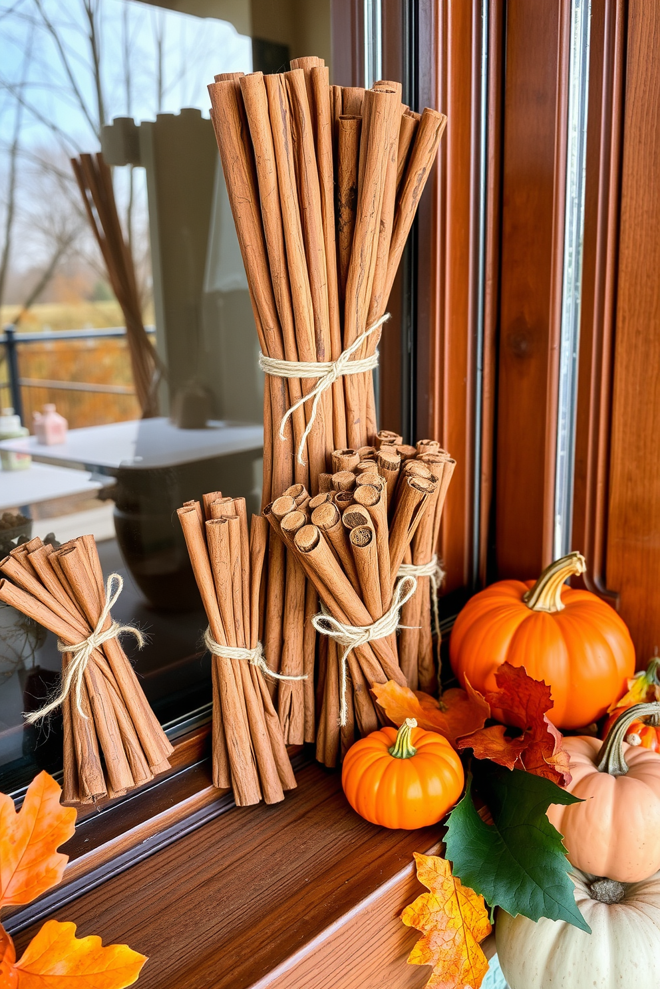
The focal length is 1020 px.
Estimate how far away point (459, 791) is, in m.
0.57
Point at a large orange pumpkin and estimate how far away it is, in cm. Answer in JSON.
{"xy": [546, 642], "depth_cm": 65.6}
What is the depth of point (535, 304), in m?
0.72
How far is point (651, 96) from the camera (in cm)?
67.7
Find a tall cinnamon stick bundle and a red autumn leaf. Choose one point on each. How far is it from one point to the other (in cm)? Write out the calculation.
Tall cinnamon stick bundle: pixel (318, 255), depth ≈ 55.9 cm
Red autumn leaf: pixel (527, 718), depth ≈ 60.9 cm
Offset across the image ≈ 29.4 cm
Depth offset = 60.9 - 55.9 = 5.0 cm
Total distance = √(offset across the image² + depth offset²) = √(29.4² + 5.0²) = 29.8 cm
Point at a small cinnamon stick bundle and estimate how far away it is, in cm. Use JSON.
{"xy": [237, 650], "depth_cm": 57.0}
